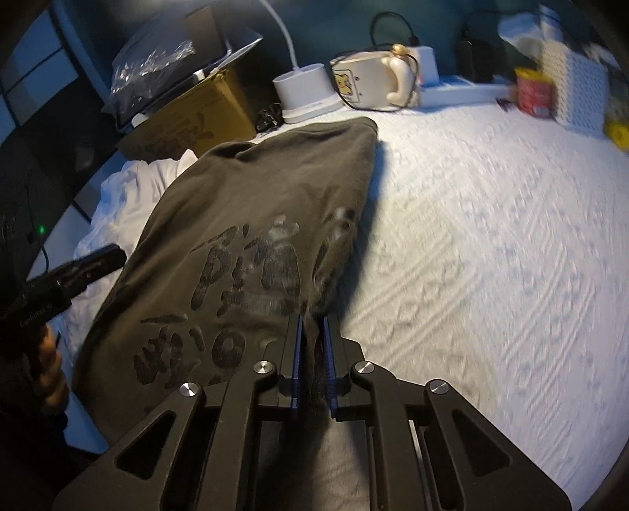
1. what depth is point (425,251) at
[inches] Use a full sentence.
The distance between the camera and point (425,251) comes out to 5.5 in.
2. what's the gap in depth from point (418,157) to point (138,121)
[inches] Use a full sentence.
Along the optical axis, point (138,121) is offset behind point (418,157) by 3.4 in.
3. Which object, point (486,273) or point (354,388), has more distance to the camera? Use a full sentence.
Between point (486,273) and point (354,388), the more distant from the lens is point (486,273).
